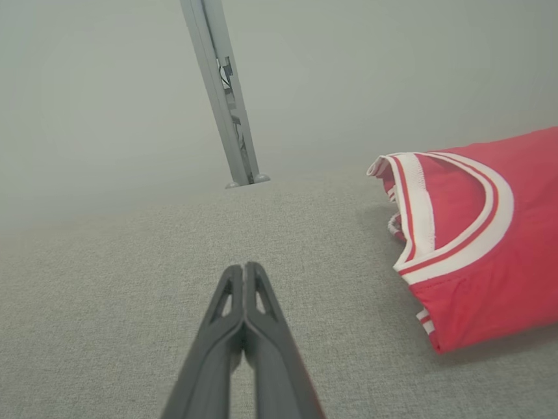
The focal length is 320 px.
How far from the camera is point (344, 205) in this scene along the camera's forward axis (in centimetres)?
37.0

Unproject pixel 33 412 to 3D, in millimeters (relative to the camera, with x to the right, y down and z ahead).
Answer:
(-186, 153, 203)

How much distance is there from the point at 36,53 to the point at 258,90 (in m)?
0.461

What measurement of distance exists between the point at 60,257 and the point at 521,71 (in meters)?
0.895

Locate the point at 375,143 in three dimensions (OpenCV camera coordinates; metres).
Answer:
(0.212, -0.146, 0.764)

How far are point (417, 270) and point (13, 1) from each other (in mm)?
823

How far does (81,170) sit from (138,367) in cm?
67.3

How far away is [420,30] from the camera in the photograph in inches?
26.02

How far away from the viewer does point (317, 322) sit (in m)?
0.238

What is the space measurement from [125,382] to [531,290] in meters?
0.271

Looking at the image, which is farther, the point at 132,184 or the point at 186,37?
the point at 132,184

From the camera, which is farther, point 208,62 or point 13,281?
point 208,62

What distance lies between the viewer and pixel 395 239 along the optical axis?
304 millimetres

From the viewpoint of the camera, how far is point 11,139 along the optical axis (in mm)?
690

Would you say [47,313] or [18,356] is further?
[47,313]

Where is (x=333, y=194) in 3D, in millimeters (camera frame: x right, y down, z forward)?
(64, -18, 402)

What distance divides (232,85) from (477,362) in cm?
64.3

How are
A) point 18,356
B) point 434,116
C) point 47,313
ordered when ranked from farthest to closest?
1. point 434,116
2. point 47,313
3. point 18,356

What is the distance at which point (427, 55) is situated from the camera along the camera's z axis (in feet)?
2.239

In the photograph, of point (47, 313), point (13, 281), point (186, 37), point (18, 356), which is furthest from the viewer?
point (186, 37)

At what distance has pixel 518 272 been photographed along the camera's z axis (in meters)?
0.198

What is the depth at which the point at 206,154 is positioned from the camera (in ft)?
2.444

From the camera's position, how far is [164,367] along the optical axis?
0.221 m
